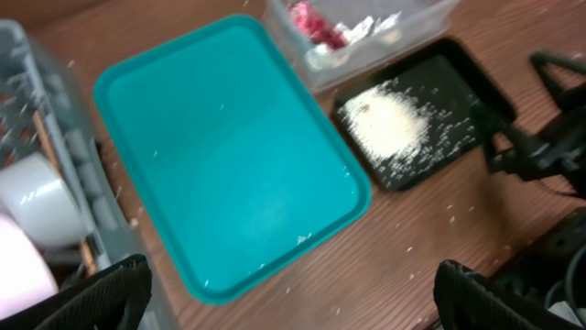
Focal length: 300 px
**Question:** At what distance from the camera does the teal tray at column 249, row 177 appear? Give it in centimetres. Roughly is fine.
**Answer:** about 46 cm

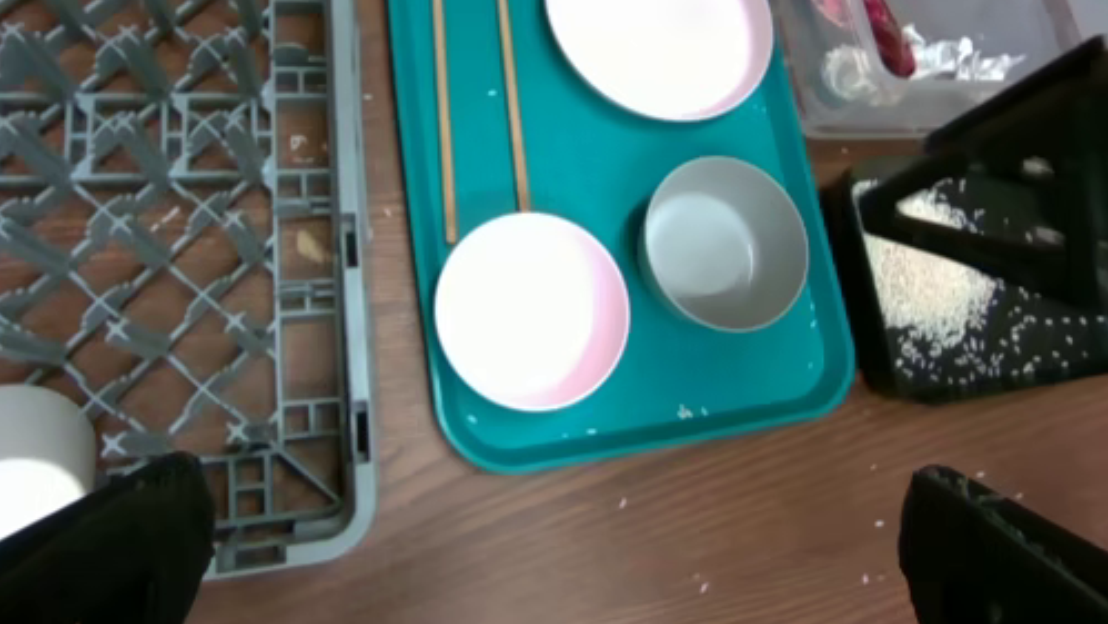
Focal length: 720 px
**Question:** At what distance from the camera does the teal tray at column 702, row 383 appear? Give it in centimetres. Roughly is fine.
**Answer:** about 50 cm

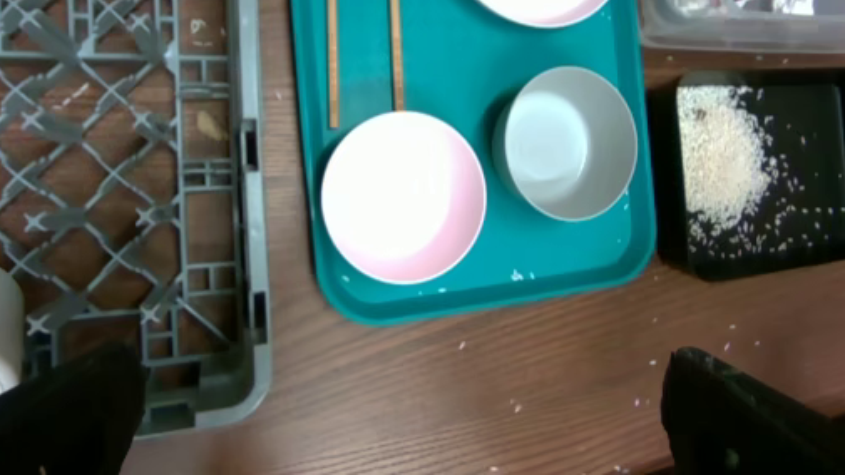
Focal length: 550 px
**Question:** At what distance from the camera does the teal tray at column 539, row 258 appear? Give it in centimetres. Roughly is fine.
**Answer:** about 46 cm

